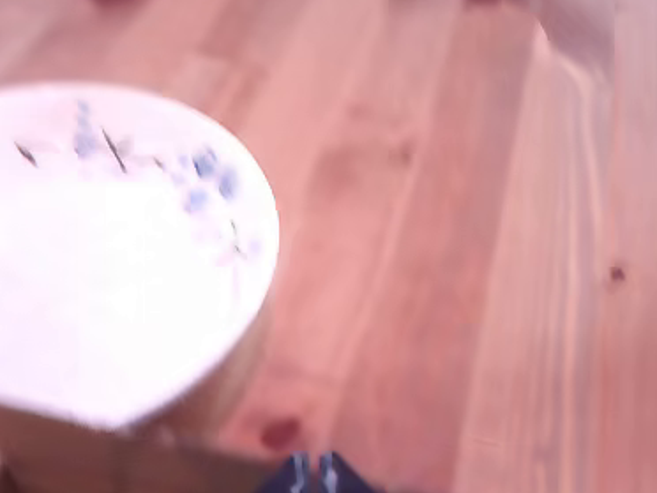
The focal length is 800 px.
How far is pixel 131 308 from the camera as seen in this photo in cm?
31.8

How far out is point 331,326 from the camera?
0.325 metres

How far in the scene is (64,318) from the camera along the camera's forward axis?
31.4 centimetres

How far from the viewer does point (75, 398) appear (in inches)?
11.25

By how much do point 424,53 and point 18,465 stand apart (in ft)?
1.149

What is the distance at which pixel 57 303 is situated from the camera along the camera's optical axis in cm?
31.9

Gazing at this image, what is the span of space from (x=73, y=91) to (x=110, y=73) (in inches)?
3.13

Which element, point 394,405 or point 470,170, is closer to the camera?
point 394,405

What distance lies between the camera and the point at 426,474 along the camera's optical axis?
27.9 cm

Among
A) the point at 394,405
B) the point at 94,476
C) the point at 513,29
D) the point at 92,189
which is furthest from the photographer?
the point at 513,29

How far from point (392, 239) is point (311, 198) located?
4.5 centimetres

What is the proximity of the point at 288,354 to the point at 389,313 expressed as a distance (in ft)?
0.154

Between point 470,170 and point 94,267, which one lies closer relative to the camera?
point 94,267

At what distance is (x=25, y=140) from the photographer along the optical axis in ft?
1.221

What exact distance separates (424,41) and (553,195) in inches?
5.54

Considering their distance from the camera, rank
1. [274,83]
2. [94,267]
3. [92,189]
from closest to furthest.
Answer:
[94,267] → [92,189] → [274,83]

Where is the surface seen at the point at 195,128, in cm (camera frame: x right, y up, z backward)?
(-6.0, 5.3, -35.9)

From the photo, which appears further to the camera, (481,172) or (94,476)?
(481,172)

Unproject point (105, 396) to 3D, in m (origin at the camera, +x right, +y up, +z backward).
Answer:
(-0.082, -0.055, -0.286)

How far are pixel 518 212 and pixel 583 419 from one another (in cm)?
11.1

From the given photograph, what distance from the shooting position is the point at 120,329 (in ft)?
1.019

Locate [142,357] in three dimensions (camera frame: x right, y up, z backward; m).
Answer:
(-0.071, -0.042, -0.300)

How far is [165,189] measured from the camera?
0.363 m
